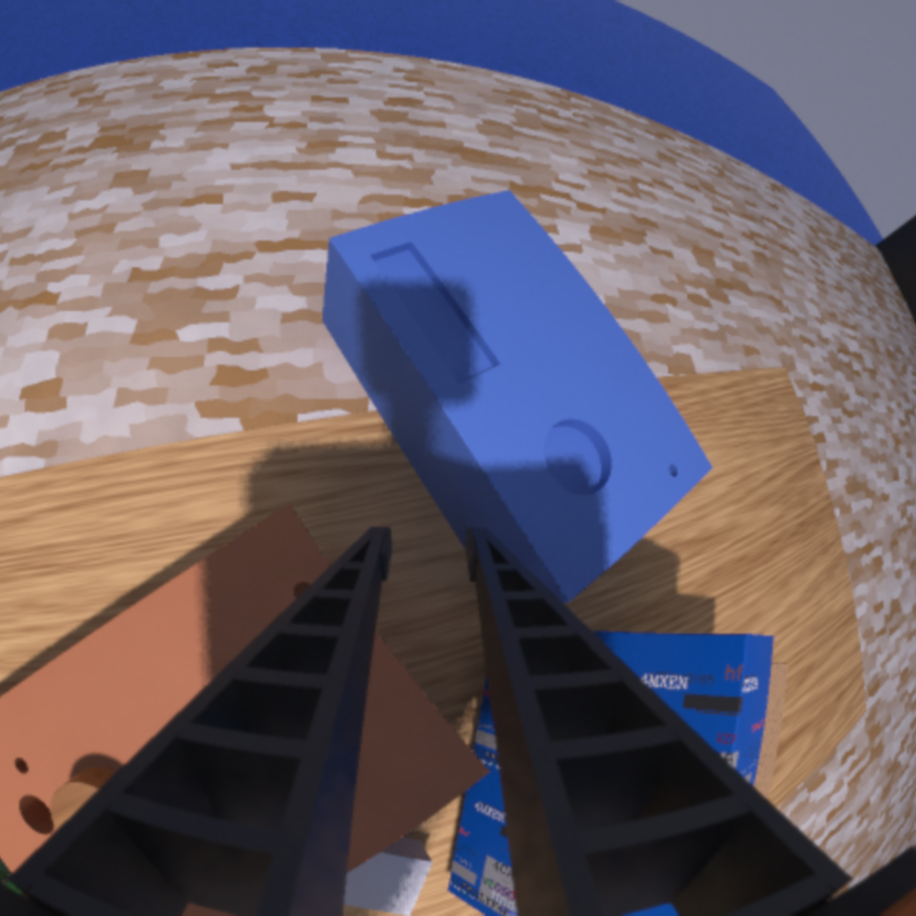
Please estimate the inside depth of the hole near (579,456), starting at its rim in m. Roughly 0.009m
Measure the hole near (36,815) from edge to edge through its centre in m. Roughly 0.018m
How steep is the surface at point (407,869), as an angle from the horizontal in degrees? Roughly 2 deg
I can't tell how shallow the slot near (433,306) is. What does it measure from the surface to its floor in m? Roughly 0.006m
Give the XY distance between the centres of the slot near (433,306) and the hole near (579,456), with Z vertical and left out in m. Roughly 0.087m
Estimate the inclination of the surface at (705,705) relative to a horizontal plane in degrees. Roughly 67 deg
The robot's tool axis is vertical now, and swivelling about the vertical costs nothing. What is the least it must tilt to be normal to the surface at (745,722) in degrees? Roughly 22 deg
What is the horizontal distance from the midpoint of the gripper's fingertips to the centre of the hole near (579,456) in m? Roughly 0.081m
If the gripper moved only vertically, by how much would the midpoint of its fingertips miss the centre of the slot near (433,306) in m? Roughly 0.102m
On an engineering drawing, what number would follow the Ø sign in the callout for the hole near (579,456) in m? Roughly 0.033m
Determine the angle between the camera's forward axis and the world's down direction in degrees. Roughly 24 deg
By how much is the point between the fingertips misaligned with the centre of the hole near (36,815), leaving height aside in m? Roughly 0.188m
